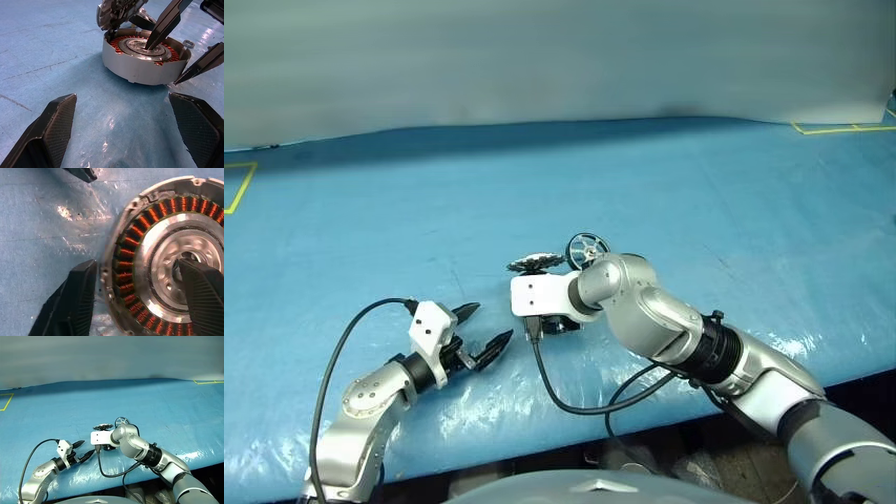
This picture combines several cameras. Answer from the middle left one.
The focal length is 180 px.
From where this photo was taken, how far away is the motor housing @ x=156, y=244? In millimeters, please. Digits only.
104

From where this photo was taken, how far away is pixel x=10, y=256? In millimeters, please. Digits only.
114

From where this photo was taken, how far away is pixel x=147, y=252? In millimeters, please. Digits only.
104

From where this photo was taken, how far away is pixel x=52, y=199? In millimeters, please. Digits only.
115

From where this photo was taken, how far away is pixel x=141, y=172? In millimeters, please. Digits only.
121

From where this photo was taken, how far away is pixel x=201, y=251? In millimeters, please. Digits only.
106

